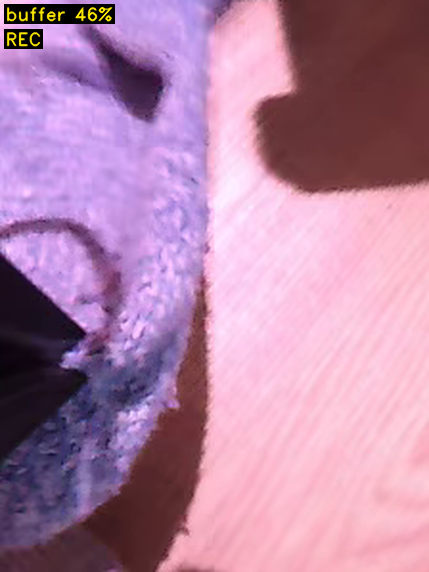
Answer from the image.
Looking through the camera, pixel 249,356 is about 10 in away.
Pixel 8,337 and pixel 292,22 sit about 7 in from each other.
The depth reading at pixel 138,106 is 9 in.
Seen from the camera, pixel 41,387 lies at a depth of 4 in.
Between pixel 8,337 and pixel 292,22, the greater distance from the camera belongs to pixel 292,22.
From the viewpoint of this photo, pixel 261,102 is 10 in away.
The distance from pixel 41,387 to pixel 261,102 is 7 in.
